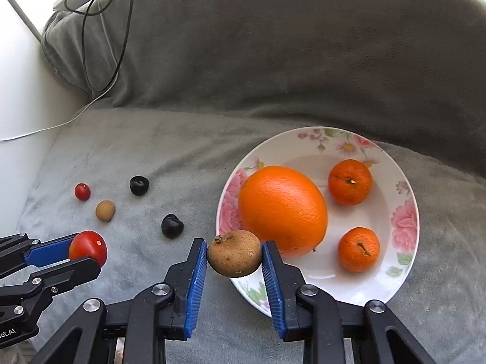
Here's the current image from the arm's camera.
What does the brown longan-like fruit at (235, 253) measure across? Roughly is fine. 3 cm
